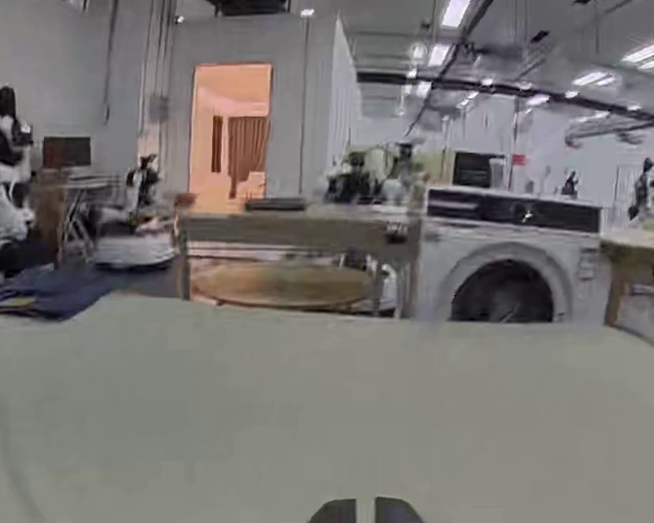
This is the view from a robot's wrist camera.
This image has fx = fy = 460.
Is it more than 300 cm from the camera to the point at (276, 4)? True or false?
True

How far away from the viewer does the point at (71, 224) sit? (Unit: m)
4.117 m

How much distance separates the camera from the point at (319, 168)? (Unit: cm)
637.2 cm

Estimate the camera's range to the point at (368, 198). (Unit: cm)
277.7 cm

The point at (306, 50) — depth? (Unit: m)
6.033 m

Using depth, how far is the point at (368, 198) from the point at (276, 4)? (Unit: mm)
4454 mm

